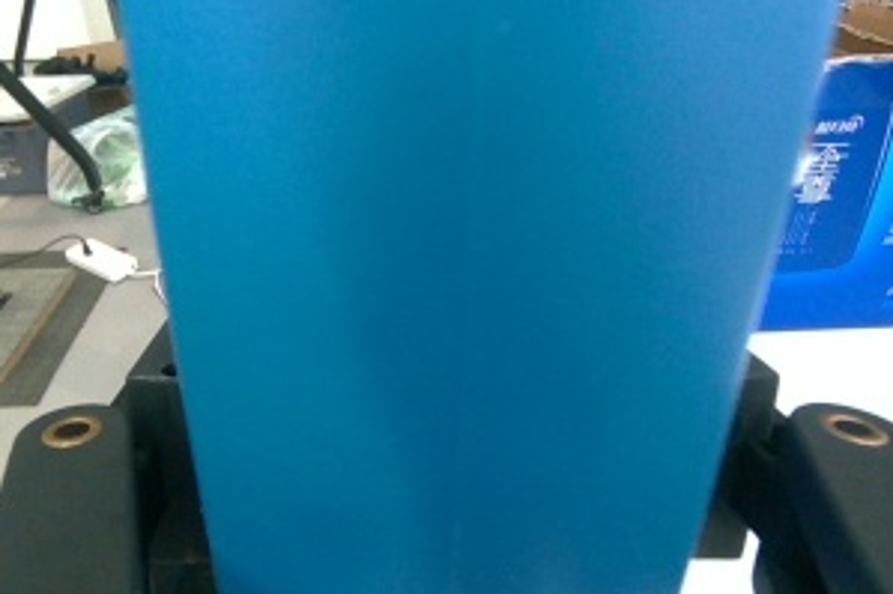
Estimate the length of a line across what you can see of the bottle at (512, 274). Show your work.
Actual size ≈ 5.1 cm
Edges: (165, 274), (769, 274)
Size in the image = 769 − 165 = 604 px
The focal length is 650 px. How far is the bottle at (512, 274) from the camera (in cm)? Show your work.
Distance from the camera = focal length × actual size / size in the image = 650 × 5.1 / 604 = 5.5 cm
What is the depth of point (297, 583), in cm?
7.1
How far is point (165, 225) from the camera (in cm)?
5.2
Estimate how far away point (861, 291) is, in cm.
36.8
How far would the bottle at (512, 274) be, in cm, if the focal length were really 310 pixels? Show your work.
Distance from the camera = focal length × actual size / size in the image = 310 × 5.1 / 604 = 2.6 cm
